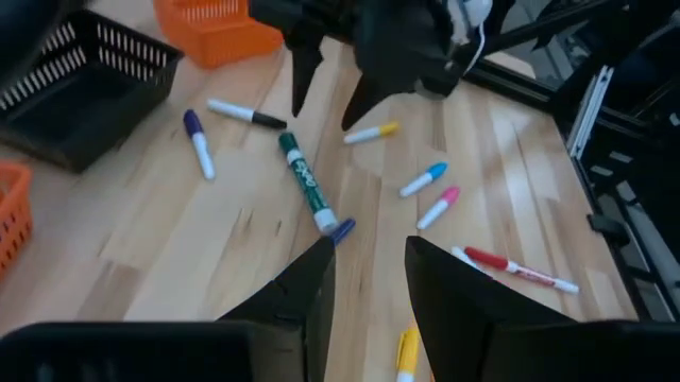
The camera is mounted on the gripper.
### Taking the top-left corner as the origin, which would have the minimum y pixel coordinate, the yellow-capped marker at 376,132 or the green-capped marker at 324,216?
The yellow-capped marker

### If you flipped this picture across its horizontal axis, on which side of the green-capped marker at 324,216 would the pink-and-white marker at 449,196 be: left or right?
Right

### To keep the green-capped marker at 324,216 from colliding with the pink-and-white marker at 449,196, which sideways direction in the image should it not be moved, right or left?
Right

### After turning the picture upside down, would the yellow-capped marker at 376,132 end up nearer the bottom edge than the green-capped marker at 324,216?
Yes

